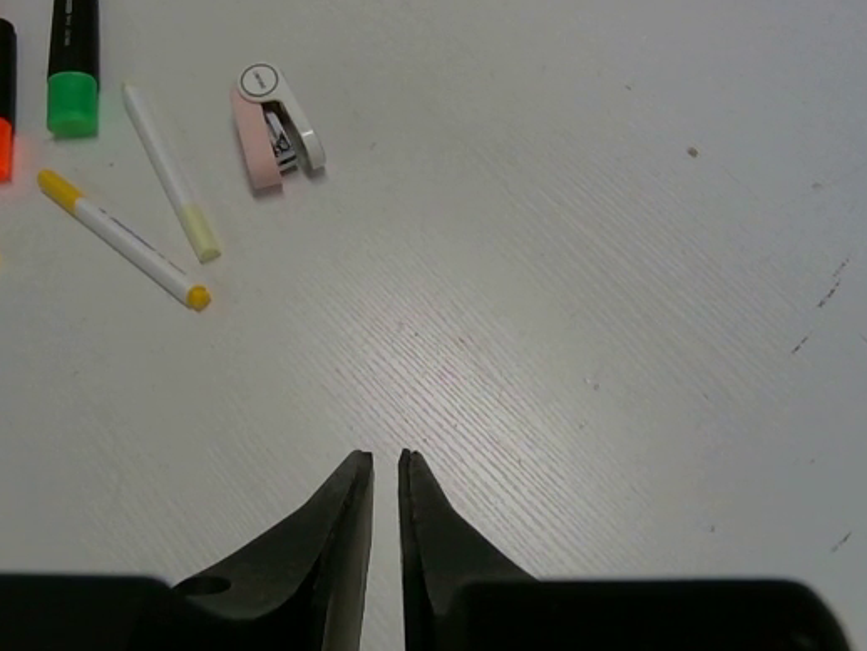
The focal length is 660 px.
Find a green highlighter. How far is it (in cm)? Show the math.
Position in the image: (76, 25)
Edge pixels: (49, 61), (97, 61)
Span in the image = 97 - 49 = 48 px
True span: about 2.7 cm
Depth = focal length * true span / span in the image = 660 * 2.7 / 48 = 37.1 cm
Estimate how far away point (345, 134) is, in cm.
38.0
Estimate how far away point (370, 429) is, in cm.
33.7
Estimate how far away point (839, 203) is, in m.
0.376
